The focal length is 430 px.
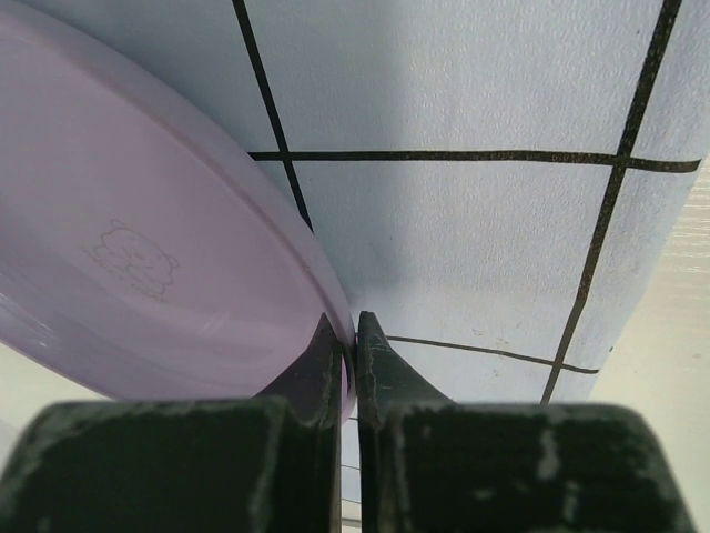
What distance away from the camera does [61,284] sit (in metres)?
0.181

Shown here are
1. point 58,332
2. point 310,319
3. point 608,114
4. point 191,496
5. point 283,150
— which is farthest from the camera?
point 58,332

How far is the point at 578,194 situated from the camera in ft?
0.343

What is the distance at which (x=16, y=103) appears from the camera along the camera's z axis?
0.111 metres

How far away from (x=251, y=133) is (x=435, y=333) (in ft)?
0.313

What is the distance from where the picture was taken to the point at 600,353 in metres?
0.146

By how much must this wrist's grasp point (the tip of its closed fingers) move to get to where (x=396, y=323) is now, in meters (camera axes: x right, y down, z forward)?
(0.017, 0.003, 0.013)

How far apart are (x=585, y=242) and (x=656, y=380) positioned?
7.3 centimetres

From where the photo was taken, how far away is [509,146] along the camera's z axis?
100 mm

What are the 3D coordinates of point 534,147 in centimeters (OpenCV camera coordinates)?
(4.0, -2.8, 9.9)

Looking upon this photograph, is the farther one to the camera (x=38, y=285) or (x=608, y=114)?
(x=38, y=285)

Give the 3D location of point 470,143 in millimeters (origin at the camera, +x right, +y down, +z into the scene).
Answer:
(27, -29, 102)

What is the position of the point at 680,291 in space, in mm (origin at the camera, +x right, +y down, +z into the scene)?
(89, 7, 118)

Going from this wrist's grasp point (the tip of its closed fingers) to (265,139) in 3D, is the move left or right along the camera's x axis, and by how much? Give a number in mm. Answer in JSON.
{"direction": "left", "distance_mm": 23}

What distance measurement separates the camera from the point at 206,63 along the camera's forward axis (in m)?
0.104

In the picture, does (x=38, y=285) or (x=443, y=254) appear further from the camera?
(x=38, y=285)

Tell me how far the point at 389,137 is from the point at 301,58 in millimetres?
27

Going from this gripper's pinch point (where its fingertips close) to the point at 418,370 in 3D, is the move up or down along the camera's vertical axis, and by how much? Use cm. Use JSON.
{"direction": "down", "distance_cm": 2.5}

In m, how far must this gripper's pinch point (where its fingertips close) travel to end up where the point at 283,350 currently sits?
0.033

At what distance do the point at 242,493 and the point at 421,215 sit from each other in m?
0.100

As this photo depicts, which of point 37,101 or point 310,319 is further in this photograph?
point 310,319

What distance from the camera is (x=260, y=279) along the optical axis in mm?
138

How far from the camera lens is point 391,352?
10.4cm

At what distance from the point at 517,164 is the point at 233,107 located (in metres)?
0.073

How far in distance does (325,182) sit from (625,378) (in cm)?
12.6

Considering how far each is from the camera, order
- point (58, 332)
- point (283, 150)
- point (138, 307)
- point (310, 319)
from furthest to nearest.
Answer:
point (58, 332)
point (138, 307)
point (310, 319)
point (283, 150)

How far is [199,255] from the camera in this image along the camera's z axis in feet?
0.462
